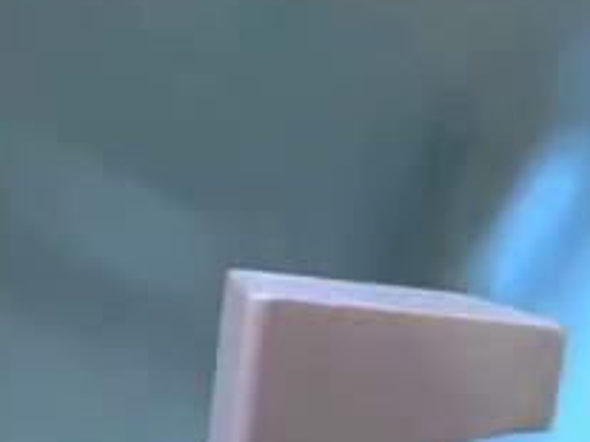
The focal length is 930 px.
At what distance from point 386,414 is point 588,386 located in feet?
0.36

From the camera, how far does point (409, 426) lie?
0.09m

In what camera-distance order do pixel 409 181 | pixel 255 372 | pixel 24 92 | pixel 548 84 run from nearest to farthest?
pixel 255 372 → pixel 24 92 → pixel 548 84 → pixel 409 181

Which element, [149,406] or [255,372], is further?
[149,406]

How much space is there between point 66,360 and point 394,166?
0.327 ft

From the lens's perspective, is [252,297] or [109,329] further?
[109,329]

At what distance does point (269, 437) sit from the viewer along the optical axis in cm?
8.3

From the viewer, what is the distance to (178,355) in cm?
22.0

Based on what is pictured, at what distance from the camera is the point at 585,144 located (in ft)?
0.70

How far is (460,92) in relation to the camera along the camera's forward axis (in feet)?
0.81

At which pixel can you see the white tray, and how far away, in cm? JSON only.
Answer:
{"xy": [178, 163], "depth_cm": 22.3}

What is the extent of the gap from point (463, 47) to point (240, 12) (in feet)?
0.18

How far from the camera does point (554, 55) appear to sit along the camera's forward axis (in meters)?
0.22

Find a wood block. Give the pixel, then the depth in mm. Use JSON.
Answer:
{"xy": [346, 406], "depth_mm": 85}

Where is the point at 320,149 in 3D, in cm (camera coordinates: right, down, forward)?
(0.6, -1.7, 24.1)

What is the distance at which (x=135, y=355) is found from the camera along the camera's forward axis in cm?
21.5

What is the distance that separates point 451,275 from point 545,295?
1.30 inches

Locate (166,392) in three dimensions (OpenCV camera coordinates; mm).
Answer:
(-31, 41, 219)

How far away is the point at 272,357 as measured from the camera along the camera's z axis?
0.08 meters
